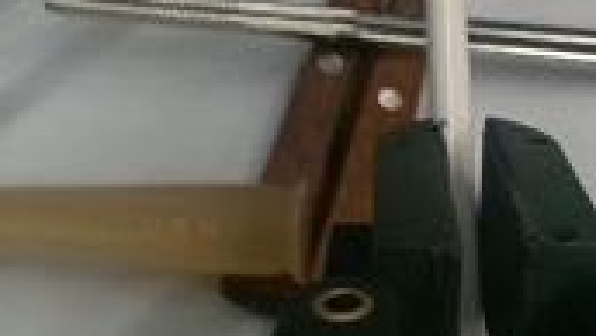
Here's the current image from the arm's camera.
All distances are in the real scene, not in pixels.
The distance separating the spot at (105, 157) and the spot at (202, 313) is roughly 45 mm.
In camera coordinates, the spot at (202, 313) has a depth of 166 mm.
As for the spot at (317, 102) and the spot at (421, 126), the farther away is the spot at (317, 102).
